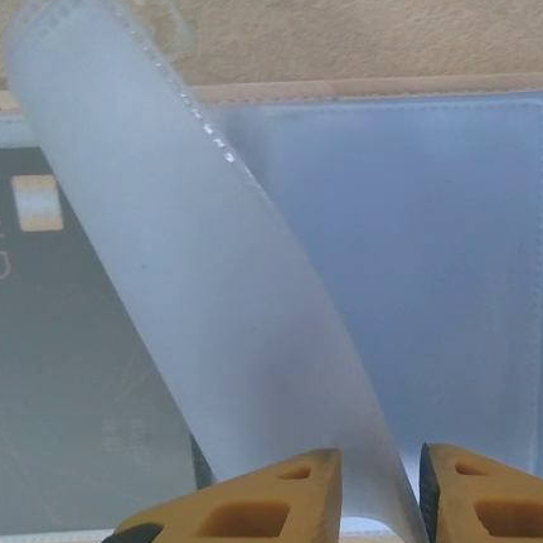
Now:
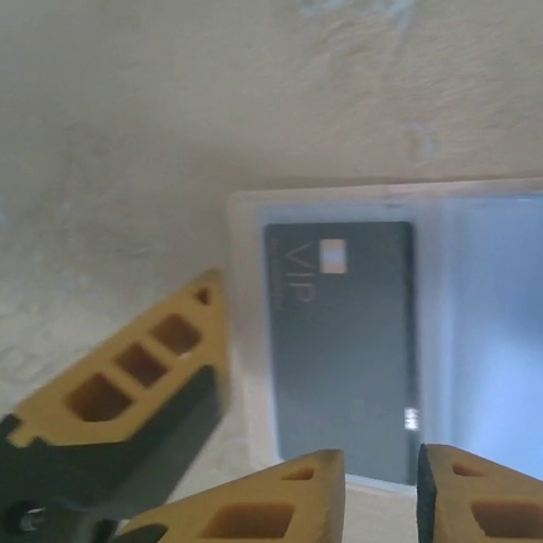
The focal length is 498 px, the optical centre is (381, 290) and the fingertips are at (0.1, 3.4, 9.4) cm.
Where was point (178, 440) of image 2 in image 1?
out of view
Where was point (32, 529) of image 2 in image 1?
out of view
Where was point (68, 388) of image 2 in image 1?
out of view
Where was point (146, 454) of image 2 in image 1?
out of view
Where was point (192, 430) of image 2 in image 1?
out of view
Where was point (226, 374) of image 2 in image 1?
out of view
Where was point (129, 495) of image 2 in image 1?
out of view
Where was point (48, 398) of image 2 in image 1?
out of view
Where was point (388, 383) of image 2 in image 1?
[149, 391]
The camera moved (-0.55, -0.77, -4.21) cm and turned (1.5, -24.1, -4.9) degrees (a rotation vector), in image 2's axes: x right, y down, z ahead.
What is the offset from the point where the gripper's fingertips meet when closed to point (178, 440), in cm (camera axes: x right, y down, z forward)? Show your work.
Match in image 1: out of view, so can't triangulate
Depth ≈ 11.1 cm
Right of the camera = (x - centre x) * depth / focal length = (178 - 381) * 11.1 / 498 = -4.5 cm
Down from the camera = (y - centre y) * depth / focal length = (440 - 290) * 11.1 / 498 = 3.3 cm
From the fingertips = (right, down, depth) - fingertips = (-4.5, 3.3, 11.1) - (0.1, 3.4, 9.4) = (-4.6, -0.1, 1.7) cm
Would the fingertips close on that exact spot? maybe
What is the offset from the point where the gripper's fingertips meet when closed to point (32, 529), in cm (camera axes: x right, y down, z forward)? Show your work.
Match in image 1: out of view, so can't triangulate
Depth ≈ 9.1 cm
Right of the camera = (x - centre x) * depth / focal length = (32 - 381) * 9.1 / 498 = -6.4 cm
Down from the camera = (y - centre y) * depth / focal length = (529 - 290) * 9.1 / 498 = 4.4 cm
From the fingertips = (right, down, depth) - fingertips = (-6.4, 4.4, 9.1) - (0.1, 3.4, 9.4) = (-6.5, 1.0, -0.3) cm
Would the fingertips close on that exact spot? no
